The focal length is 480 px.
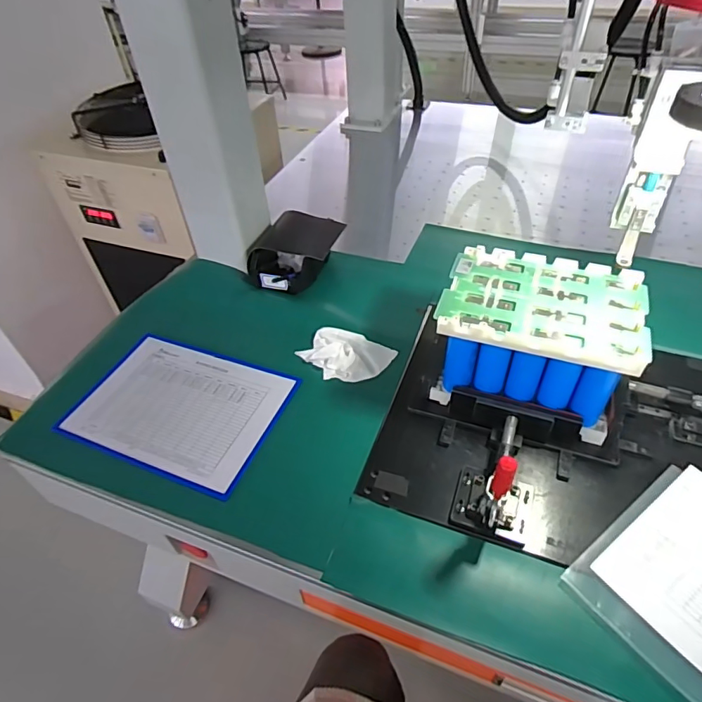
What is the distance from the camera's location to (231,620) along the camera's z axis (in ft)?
4.000

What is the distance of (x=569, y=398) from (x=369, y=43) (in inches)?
45.10

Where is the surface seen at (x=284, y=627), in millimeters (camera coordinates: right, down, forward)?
(-170, 707, 1239)

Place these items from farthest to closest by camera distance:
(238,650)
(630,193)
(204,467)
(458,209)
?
(238,650), (458,209), (204,467), (630,193)

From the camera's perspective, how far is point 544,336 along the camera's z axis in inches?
23.10

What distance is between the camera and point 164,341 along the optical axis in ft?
2.749

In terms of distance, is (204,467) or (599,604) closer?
(599,604)

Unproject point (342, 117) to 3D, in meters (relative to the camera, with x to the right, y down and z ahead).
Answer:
(-0.024, -0.699, 1.450)

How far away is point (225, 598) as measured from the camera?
1223 millimetres

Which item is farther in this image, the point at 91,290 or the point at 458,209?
the point at 91,290

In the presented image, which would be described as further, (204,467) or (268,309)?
(268,309)

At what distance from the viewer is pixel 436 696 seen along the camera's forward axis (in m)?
1.044

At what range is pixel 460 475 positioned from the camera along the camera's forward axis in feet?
2.042

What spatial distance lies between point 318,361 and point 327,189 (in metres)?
0.918

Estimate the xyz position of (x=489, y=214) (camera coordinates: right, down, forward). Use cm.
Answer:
(30.6, -30.3, 107.1)

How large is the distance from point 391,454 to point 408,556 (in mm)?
133

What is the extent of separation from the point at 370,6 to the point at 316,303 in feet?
2.886

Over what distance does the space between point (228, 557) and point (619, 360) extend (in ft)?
1.831

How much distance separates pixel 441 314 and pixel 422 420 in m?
0.164

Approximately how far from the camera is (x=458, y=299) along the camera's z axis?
0.635m

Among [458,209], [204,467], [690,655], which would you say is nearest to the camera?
[690,655]

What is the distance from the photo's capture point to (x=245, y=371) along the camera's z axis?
78.6 centimetres

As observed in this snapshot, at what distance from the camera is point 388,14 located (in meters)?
1.307
